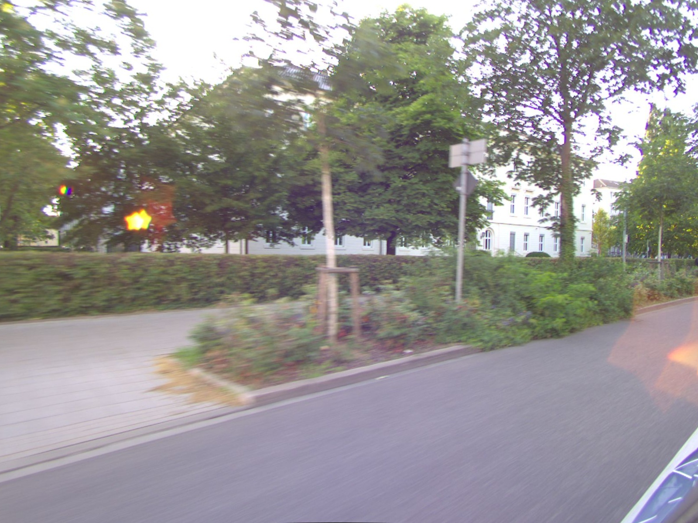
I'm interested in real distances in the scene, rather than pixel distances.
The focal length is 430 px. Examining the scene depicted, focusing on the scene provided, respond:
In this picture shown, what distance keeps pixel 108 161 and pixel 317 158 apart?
53.1ft

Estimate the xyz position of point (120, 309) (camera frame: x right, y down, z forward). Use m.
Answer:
(-5.02, 1.01, 9.41)

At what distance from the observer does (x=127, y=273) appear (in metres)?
9.33

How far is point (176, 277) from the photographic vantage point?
10.4 meters

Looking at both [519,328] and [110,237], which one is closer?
[519,328]

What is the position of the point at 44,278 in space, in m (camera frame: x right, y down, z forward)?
(-5.99, 0.32, 8.38)

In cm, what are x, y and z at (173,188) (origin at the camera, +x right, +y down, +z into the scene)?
(-630, -254, 1535)

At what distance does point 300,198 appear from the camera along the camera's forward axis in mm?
19126

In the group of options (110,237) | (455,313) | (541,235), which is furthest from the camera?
(541,235)

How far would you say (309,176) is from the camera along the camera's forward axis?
55.6ft

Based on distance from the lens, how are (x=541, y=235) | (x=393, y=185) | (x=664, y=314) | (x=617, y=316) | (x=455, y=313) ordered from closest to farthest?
(x=455, y=313) < (x=617, y=316) < (x=664, y=314) < (x=393, y=185) < (x=541, y=235)

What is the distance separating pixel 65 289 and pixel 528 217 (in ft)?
157

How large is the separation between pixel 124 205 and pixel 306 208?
7.41m

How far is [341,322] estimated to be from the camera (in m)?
7.26

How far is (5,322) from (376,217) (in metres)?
11.7

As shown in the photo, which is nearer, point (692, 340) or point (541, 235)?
point (692, 340)

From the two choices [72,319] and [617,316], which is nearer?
[72,319]

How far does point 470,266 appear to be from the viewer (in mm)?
9541

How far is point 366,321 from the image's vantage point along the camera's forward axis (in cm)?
756

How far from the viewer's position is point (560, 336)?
27.7 feet

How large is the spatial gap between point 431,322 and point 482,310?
1091mm

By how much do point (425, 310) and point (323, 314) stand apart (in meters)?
2.19

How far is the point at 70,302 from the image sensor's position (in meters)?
8.70
